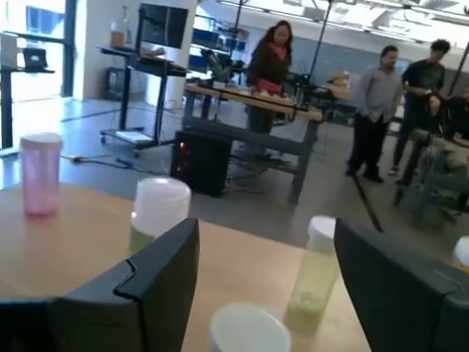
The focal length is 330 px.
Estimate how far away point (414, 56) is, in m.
4.364
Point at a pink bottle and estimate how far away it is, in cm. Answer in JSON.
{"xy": [41, 145], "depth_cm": 22.9}
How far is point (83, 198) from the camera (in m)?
0.281
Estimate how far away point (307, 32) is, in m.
4.392
